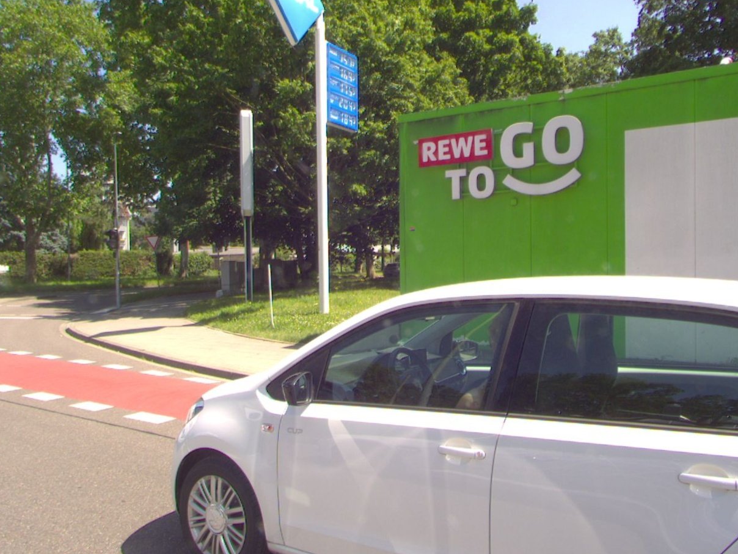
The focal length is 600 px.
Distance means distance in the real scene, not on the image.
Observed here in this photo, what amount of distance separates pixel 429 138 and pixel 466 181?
98cm

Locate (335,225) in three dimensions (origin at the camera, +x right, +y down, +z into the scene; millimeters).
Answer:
(-981, -1456, 17626)

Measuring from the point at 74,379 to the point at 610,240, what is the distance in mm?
7757

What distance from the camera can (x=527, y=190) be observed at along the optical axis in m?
9.00

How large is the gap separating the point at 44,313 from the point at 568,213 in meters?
19.1

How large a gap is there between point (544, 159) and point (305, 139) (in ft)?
29.9

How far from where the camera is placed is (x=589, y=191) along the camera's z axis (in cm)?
862

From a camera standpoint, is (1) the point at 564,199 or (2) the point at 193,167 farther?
(2) the point at 193,167

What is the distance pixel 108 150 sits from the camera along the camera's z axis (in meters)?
48.4

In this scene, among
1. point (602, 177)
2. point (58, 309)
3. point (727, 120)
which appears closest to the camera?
point (727, 120)

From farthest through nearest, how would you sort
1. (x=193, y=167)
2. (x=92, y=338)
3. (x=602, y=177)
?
1. (x=193, y=167)
2. (x=92, y=338)
3. (x=602, y=177)

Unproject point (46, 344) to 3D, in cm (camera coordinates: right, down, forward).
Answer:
(-673, 135, 1254)

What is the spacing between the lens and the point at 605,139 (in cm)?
848

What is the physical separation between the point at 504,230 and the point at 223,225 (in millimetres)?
19596

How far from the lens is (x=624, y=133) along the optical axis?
835cm

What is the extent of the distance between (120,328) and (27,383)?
6.67m

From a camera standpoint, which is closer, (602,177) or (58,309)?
(602,177)

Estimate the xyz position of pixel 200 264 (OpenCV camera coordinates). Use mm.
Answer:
(-19307, -1387, 68953)

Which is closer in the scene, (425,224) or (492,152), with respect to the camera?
(492,152)

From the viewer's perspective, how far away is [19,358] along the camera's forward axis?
10.4 m

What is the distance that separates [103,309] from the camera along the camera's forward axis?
74.7 feet

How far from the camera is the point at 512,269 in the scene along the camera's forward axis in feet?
30.5

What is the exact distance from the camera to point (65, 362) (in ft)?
32.7
